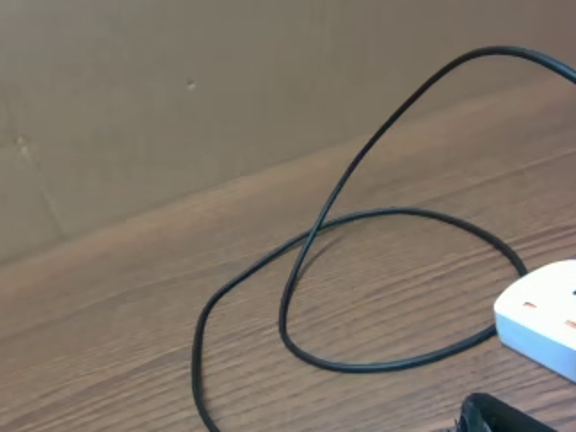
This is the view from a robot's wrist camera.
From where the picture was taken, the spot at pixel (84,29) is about 54.6 centimetres away.
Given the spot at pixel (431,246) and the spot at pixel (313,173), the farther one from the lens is the spot at pixel (313,173).
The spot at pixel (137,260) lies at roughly 53.9 centimetres from the camera.
